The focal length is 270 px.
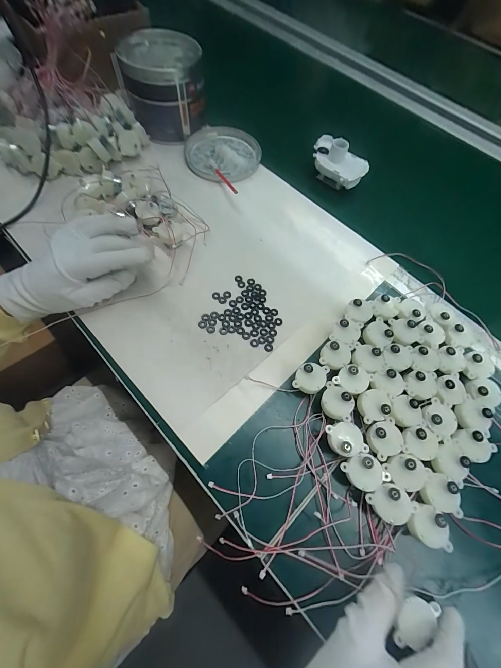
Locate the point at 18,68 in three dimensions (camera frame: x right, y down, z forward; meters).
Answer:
(-0.351, -0.402, 0.404)

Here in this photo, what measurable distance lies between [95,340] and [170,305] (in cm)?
9.5

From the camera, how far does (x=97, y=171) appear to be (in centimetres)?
41.2

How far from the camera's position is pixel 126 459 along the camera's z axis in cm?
38.9

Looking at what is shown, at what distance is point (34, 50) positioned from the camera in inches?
15.89

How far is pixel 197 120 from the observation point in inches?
18.44

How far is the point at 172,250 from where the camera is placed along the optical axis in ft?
1.213

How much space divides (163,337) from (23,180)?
354 millimetres

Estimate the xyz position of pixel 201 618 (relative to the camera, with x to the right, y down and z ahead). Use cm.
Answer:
(-12.5, 72.3, 67.7)

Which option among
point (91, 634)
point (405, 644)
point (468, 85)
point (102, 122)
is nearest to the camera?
point (405, 644)

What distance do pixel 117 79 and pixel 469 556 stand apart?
804 mm

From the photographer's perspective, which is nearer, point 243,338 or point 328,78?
point 243,338

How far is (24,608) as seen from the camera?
0.172 m

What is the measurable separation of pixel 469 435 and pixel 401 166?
2.231ft

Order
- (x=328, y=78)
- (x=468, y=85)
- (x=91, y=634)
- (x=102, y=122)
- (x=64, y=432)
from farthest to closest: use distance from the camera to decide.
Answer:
(x=468, y=85) → (x=328, y=78) → (x=102, y=122) → (x=64, y=432) → (x=91, y=634)

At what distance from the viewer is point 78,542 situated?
24.0 centimetres

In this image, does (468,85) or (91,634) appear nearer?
(91,634)

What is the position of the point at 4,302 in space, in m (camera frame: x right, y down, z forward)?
(-0.263, -0.033, 0.286)

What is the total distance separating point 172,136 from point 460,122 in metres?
0.640

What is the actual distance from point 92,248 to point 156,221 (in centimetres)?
10.9

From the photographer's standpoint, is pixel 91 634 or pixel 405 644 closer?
pixel 405 644

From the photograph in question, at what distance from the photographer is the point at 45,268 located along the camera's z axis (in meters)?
0.287

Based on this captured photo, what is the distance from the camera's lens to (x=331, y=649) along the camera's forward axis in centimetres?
19.5
